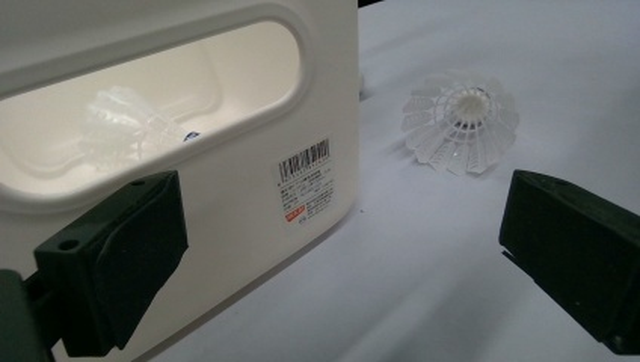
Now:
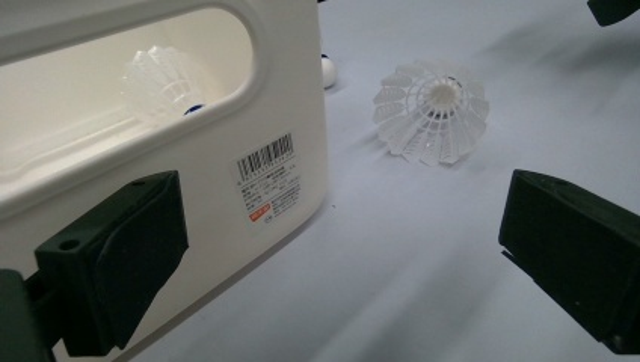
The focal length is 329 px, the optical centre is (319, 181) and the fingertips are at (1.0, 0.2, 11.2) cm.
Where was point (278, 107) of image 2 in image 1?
[319, 113]
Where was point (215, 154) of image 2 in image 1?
[259, 156]
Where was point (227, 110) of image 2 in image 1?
[273, 115]
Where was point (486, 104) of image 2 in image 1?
[515, 115]
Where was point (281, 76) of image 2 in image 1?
[324, 82]
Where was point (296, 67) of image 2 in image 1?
[338, 73]
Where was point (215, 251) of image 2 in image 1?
[251, 248]
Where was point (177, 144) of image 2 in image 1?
[226, 146]
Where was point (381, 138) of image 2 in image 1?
[408, 146]
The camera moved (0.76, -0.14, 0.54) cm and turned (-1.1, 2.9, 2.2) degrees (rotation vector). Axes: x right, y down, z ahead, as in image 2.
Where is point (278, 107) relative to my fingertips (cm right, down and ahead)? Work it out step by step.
In image 1: (319, 113)
Lens distortion: small
Corrected for the turn = (319, 113) rotated by (1.1, -2.9, -2.2) degrees = (300, 107)
Shift in x = 300 − 278 = 22 px
Pixels from centre = 300 − 319 = -19 px
Depth = (focal length × move right − pixels from centre × move ahead) / shift = (329 × 0.76 − (-19) × 0.54) / 22 = (250.04 − (-10.26)) / 22 = 260.3 / 22 = 11.8 cm
Right of the camera = (x − centre x) × depth / focal length = (278 − 319) × 11.8 / 329 = -1.5 cm
Down from the camera = (y − centre y) × depth / focal length = (107 − 181) × 11.8 / 329 = -2.7 cm
Offset = (right, down, depth) − fingertips = (-1.5, -2.7, 11.8) − (1.0, 0.2, 11.2) = (-2.5, -2.9, 0.6) cm
Between the fingers? no
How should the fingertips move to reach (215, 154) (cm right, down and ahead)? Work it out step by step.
In image 1: (259, 156)
Lens distortion: small
Corrected for the turn = (259, 156) rotated by (1.1, -2.9, -2.2) degrees = (240, 152)
Shift in x = 240 − 215 = 25 px
Pixels from centre = 240 − 319 = -79 px
Depth = (focal length × move right − pixels from centre × move ahead) / shift = (329 × 0.76 − (-79) × 0.54) / 25 = (250.04 − (-42.66)) / 25 = 292.7 / 25 = 11.7 cm
Right of the camera = (x − centre x) × depth / focal length = (215 − 319) × 11.7 / 329 = -3.7 cm
Down from the camera = (y − centre y) × depth / focal length = (154 − 181) × 11.7 / 329 = -1.0 cm
Offset = (right, down, depth) − fingertips = (-3.7, -1.0, 11.7) − (1.0, 0.2, 11.2) = (-4.7, -1.2, 0.5) cm
Between the fingers? maybe
